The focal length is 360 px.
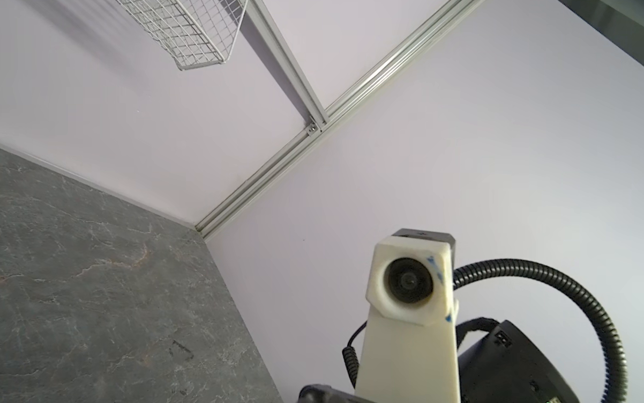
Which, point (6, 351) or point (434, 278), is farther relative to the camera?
point (6, 351)

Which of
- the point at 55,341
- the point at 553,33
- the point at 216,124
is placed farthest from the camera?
the point at 553,33

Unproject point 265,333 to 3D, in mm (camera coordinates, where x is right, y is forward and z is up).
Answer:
(-122, 763, -265)

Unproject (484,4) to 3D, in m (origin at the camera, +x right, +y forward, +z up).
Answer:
(0.378, 0.871, 0.429)

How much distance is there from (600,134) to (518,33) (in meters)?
0.271

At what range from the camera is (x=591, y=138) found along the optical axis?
0.722 metres

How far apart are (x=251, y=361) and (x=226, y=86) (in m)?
0.485

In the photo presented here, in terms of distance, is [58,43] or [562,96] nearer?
[58,43]

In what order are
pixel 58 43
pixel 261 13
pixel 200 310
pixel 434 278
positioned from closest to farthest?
pixel 434 278, pixel 58 43, pixel 261 13, pixel 200 310

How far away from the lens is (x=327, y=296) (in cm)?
77.5

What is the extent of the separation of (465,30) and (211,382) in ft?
2.845

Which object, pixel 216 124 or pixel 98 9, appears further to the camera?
pixel 216 124

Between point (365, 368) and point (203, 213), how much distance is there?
0.765 m

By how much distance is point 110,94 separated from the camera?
0.553 metres

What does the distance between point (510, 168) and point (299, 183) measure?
0.455m

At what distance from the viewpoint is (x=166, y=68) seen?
58.1cm

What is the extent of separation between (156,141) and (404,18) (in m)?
0.579

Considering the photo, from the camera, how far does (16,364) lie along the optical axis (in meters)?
0.313

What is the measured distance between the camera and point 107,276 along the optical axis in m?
0.486

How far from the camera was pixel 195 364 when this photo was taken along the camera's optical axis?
0.528 m

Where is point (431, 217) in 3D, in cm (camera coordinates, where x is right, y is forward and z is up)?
(22.8, 76.3, -3.3)

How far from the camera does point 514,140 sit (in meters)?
0.763

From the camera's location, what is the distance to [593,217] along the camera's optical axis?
0.682 meters
